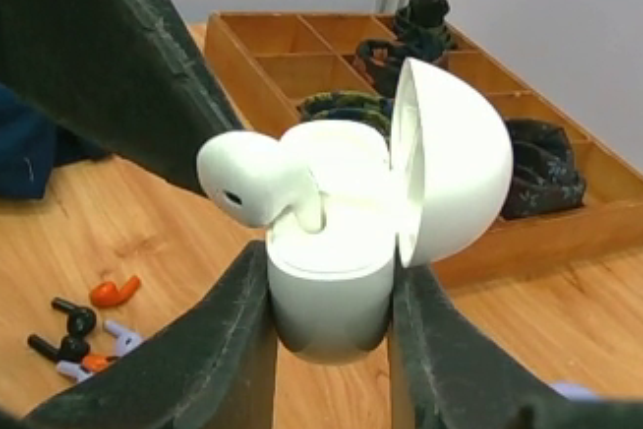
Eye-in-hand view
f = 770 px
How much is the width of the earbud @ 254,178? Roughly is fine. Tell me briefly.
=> The width of the earbud @ 254,178 is 2 cm.
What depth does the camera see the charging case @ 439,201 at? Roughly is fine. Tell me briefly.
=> The charging case @ 439,201 lies at roughly 11 cm from the camera.
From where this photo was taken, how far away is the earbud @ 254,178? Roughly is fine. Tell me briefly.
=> The range from the camera to the earbud @ 254,178 is 12 cm.
